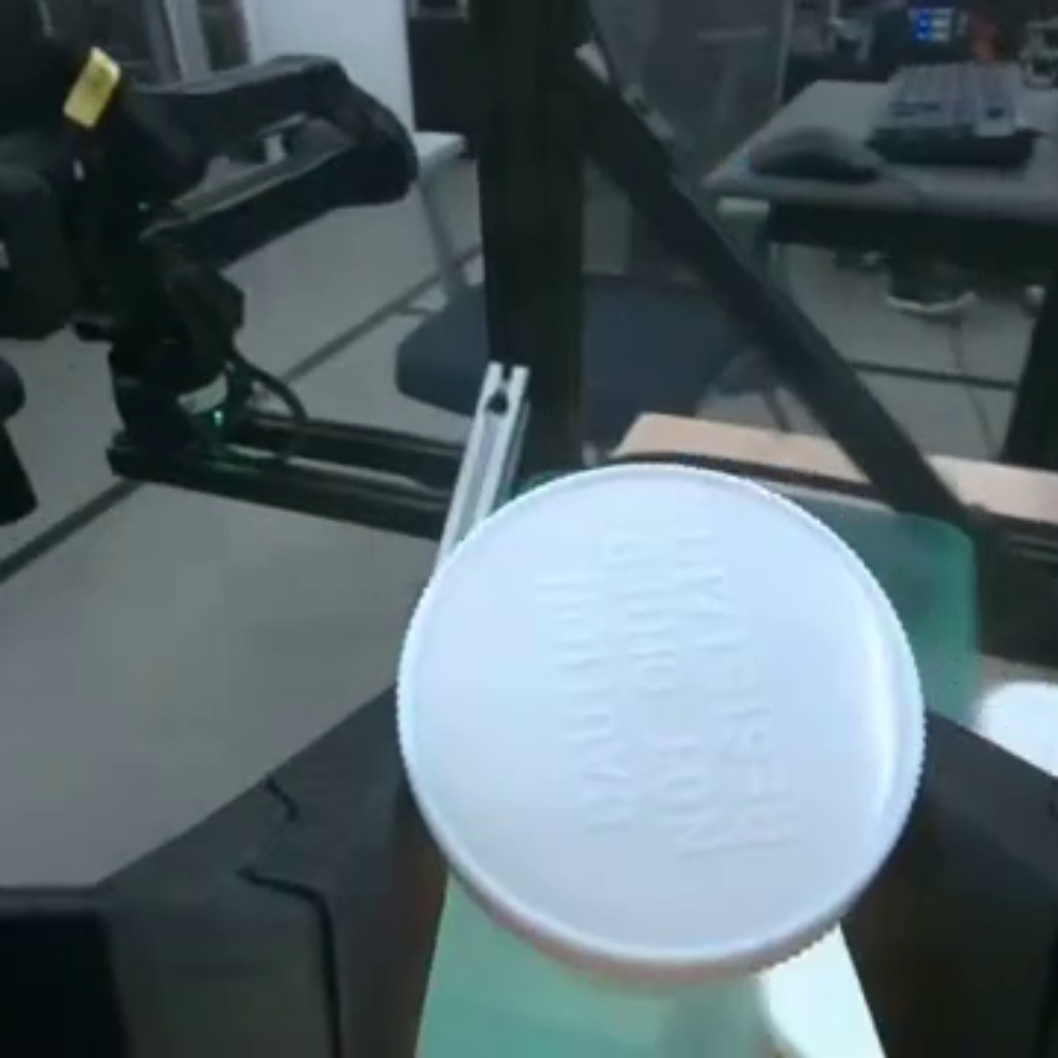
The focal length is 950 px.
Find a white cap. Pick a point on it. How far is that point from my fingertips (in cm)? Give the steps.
Where the fingertips would meet: at (630, 695), depth ≈ 10.9 cm
White cap: at (659, 721), depth ≈ 7.6 cm
Forward = object depth − fingertip depth = 7.6 − 10.9 = -3.3 cm
Right of the fingertips ≈ -0.1 cm
Down from the fingertips ≈ -0.4 cm
Straight-line distance = √(forward² + right² + down²) = √((-3.3)² + (-0.1)² + (-0.4)²) = 3.3 cm
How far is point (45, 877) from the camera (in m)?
1.248
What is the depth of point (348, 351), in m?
2.622
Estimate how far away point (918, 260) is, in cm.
88.1
